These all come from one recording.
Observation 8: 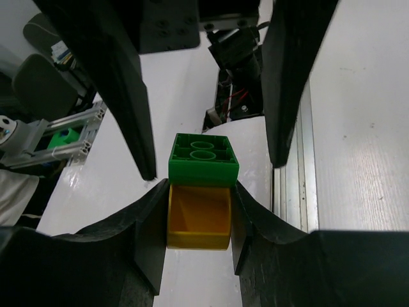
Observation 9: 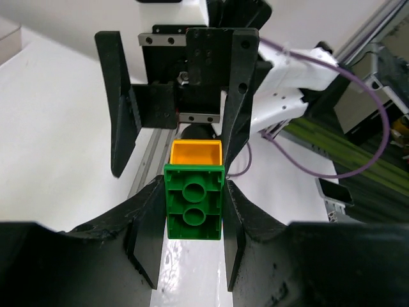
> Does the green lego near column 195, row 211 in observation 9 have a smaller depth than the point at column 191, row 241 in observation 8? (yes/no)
no
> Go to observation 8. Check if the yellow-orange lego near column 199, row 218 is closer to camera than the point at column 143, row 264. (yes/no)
no
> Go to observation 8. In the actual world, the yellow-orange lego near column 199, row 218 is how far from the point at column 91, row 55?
8.6 centimeters
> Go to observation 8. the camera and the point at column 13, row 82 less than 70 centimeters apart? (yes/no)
no
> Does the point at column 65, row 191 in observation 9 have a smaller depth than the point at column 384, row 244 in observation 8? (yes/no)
no
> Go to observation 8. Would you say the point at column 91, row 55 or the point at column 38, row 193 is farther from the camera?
the point at column 38, row 193
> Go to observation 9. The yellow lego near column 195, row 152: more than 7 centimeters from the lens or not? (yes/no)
yes
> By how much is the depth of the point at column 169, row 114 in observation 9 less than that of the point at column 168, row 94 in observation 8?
39.3 centimeters
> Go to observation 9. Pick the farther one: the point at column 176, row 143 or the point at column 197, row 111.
the point at column 197, row 111
